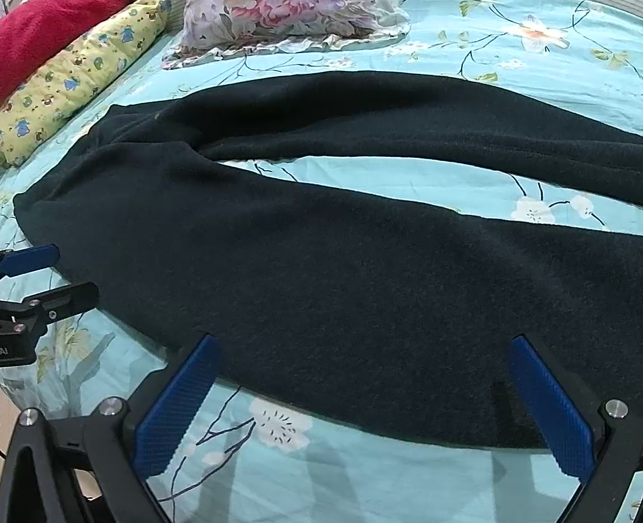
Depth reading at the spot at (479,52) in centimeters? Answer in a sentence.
It's 34.2 centimetres away.

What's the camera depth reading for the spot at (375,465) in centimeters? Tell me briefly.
Looks like 12.6 centimetres.

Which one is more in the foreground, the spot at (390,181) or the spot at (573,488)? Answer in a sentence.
The spot at (573,488) is in front.

